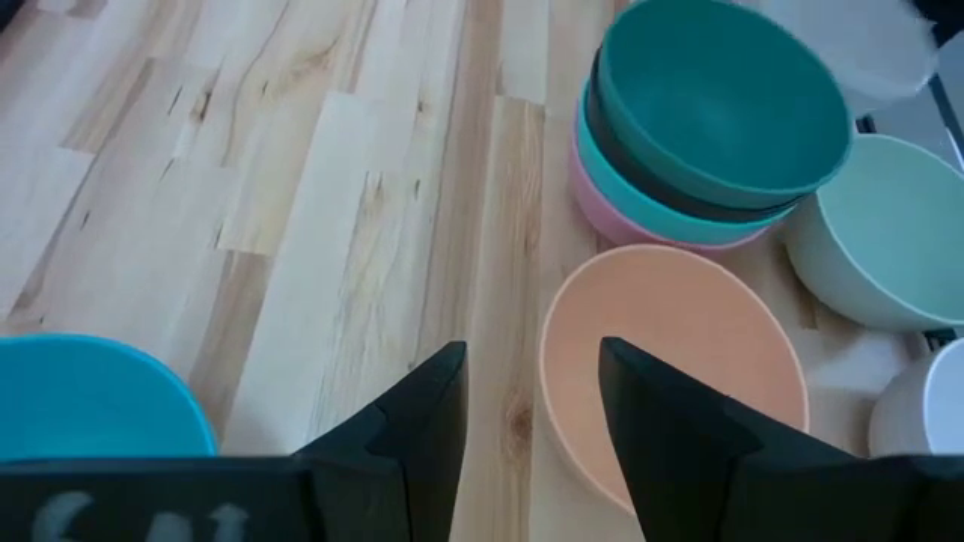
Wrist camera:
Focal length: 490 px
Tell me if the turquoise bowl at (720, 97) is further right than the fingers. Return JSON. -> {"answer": true}
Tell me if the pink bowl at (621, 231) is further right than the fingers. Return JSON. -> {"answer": true}
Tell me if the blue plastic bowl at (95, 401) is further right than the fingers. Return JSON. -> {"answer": false}
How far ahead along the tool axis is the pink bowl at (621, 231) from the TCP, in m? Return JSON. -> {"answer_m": 0.220}
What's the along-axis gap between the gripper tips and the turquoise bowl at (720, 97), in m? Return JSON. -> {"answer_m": 0.277}
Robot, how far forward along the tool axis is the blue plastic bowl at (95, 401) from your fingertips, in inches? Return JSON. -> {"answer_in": 3.9}
